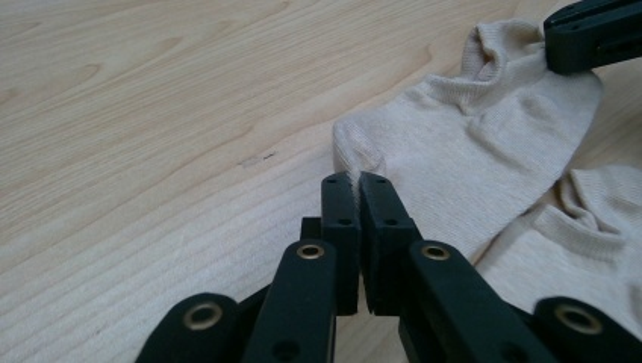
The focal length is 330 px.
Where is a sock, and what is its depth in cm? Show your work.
Location: (471, 141)
Edges: (424, 81), (539, 196)
Span in the image = √((539 - 424)² + (196 - 81)²) = 163 px
Actual span ≈ 7.8 cm
Depth = focal length × actual span / span in the image = 330 × 7.8 / 163 = 15.8 cm
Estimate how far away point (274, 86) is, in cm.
19.1
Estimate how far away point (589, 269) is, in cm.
13.2
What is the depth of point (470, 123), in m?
0.162
